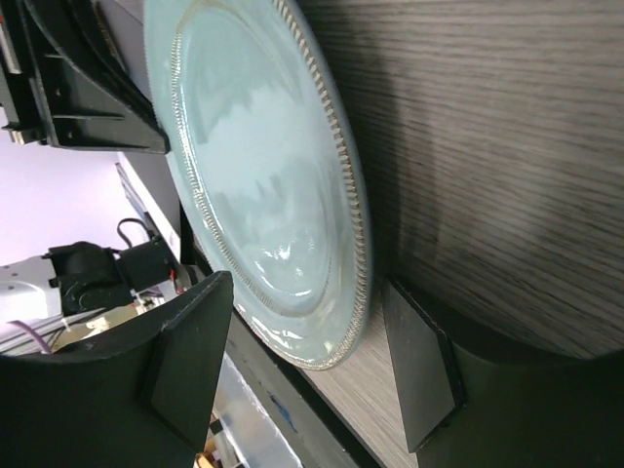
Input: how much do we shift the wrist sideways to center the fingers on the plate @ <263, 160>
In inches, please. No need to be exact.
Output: About 1 in to the left.
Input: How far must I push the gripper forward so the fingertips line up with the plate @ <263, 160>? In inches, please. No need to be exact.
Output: 3 in in the pointing direction.
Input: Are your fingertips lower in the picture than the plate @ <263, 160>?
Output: Yes.
